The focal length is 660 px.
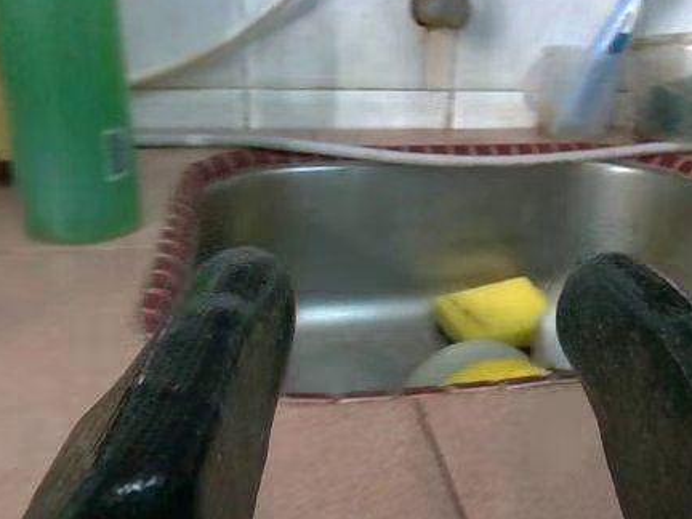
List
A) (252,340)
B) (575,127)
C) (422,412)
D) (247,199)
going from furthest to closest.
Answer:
(575,127), (247,199), (422,412), (252,340)

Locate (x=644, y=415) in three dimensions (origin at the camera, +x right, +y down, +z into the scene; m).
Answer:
(0.036, 0.019, 0.077)

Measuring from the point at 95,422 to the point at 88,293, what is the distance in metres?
0.23

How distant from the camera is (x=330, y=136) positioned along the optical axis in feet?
1.82

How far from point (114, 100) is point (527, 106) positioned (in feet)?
1.31

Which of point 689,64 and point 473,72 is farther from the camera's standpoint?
point 473,72

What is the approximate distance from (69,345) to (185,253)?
0.351 ft

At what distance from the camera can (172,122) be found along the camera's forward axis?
0.55 m

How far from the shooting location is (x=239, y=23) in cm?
52.8

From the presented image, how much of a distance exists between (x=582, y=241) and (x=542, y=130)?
0.11 m

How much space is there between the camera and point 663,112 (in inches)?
20.77

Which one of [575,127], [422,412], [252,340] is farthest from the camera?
[575,127]

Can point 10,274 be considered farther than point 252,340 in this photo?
Yes

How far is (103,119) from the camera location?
315mm

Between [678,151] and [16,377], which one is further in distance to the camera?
[678,151]

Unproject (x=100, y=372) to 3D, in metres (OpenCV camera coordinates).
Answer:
(-0.085, 0.039, 0.229)

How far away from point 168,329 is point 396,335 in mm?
471

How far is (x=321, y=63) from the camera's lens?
21.90 inches

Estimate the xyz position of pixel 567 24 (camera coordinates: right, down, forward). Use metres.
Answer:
(0.205, -0.217, 0.579)

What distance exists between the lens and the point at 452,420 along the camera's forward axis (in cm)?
20.5

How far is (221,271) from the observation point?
0.10 metres

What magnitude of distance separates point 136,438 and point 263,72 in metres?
0.52

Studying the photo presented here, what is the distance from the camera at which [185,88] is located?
545mm
